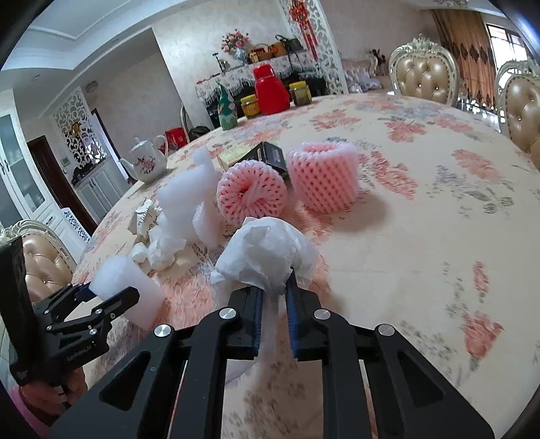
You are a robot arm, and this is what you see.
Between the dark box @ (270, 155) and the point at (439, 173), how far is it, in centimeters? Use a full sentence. The direct distance between the point at (439, 173) and the dark box @ (270, 155) works out to 25.1 centimeters.
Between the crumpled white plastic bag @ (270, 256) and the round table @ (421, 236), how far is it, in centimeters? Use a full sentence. The direct distance between the round table @ (421, 236) and the crumpled white plastic bag @ (270, 256) works out to 16.1 centimeters.
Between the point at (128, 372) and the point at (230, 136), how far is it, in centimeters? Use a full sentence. The direct distance between the point at (230, 136) and the point at (128, 372) works out to 80.4 centimeters.
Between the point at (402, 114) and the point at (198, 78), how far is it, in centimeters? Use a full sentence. The direct distance between the point at (198, 78) and the point at (402, 114) works out to 270.9 centimeters.
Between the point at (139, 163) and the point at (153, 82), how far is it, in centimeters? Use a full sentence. The direct distance between the point at (153, 82) and the point at (139, 163) works out to 362.1 centimeters.
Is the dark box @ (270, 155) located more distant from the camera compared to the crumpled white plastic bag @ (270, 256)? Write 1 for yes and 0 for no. 1
